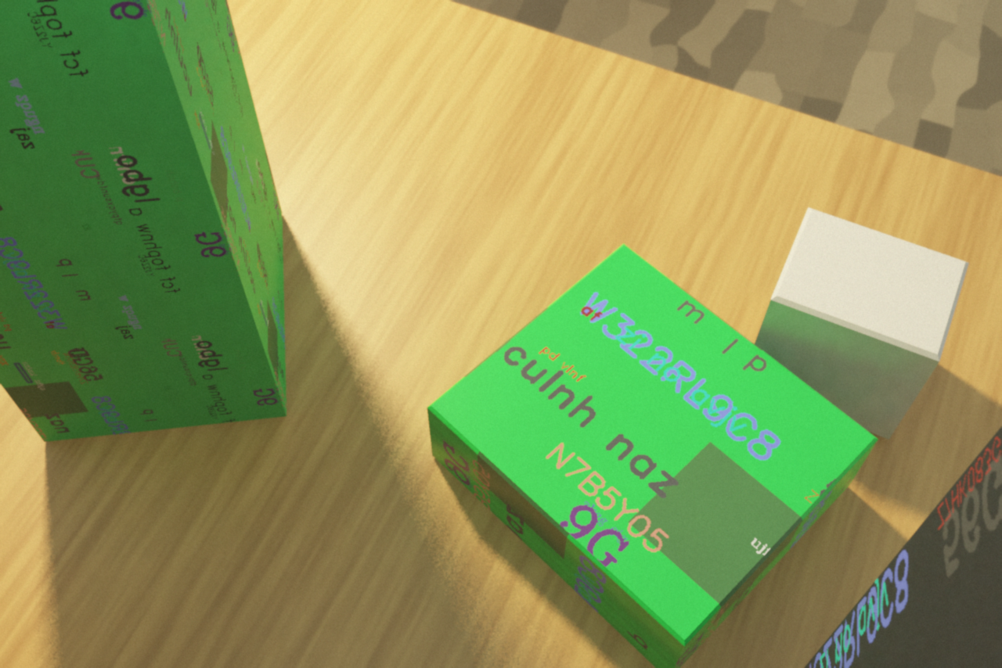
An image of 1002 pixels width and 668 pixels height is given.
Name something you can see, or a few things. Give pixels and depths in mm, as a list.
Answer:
- box (646, 453): 260 mm

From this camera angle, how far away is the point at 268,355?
274mm

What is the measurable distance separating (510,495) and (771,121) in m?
0.162

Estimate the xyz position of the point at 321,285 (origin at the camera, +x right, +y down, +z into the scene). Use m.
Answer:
(-0.051, -0.014, 0.319)

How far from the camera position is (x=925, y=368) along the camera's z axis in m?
0.263

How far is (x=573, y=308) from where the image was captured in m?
0.282

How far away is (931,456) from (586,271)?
0.105 metres

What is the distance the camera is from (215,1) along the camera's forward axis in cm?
24.7

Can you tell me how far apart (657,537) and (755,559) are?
2.2 cm

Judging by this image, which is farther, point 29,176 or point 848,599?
point 848,599

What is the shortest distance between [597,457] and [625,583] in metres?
0.031

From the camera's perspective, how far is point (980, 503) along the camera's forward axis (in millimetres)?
149

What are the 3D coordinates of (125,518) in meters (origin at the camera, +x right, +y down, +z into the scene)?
(-0.094, 0.046, 0.281)

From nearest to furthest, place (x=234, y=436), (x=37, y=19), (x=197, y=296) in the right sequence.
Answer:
(x=37, y=19), (x=197, y=296), (x=234, y=436)

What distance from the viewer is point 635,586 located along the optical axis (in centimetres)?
24.3

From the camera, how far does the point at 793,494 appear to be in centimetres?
25.5

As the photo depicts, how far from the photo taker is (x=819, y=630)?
266 mm

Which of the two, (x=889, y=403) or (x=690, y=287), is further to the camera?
(x=690, y=287)
